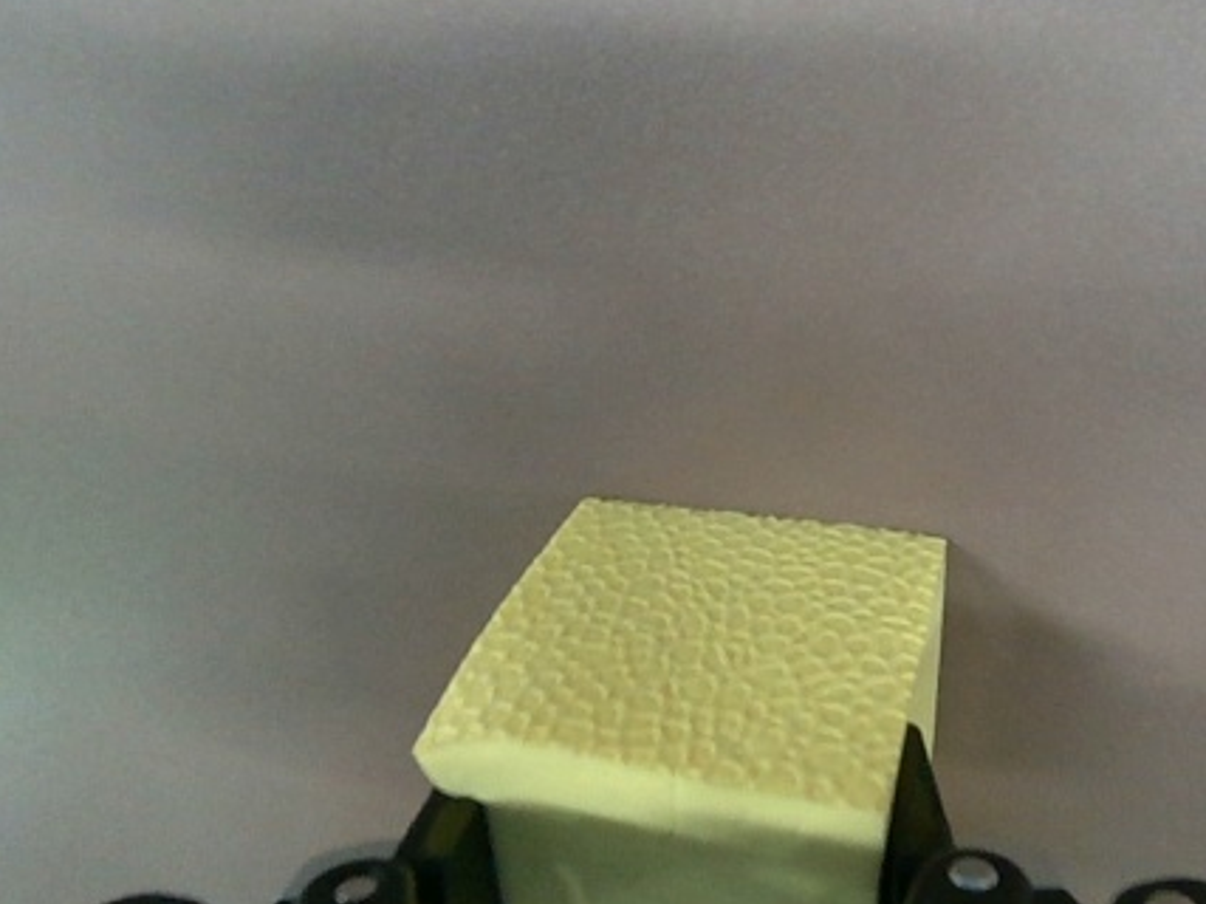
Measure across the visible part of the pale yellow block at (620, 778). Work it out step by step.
Real size ≈ 5.5 cm
Edge pixels: (421, 764), (891, 798)
Size in the image = sqrt((891 - 421)^2 + (798 - 764)^2) = 471 px
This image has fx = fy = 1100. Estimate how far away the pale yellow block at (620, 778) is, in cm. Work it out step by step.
Distance = focal length * real size / size in the image = 1100 * 5.5 / 471 = 12.8 cm
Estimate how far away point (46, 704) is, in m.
0.25
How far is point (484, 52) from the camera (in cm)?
16.2
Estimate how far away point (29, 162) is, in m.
0.19
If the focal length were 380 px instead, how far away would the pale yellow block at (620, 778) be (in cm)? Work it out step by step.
Distance = focal length * real size / size in the image = 380 * 5.5 / 471 = 4.4 cm
